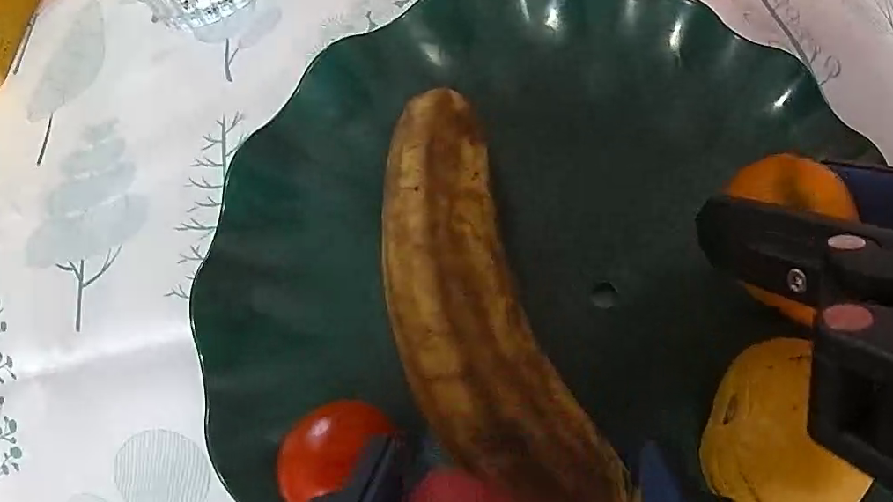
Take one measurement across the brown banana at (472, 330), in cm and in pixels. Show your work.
Physical span ≈ 3.4 cm
Opposite edges: (401, 361), (523, 309)
Span in pixels = √((523 - 401)² + (361 - 309)²) = 133 px
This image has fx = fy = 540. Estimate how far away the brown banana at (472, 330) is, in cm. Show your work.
Depth = focal length × physical span / span in pixels = 540 × 3.4 / 133 = 13.8 cm
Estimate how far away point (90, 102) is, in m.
0.189
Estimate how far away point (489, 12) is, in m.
0.174
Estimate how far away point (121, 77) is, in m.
0.192
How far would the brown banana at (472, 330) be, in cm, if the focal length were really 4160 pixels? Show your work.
Depth = focal length × physical span / span in pixels = 4160 × 3.4 / 133 = 106.3 cm
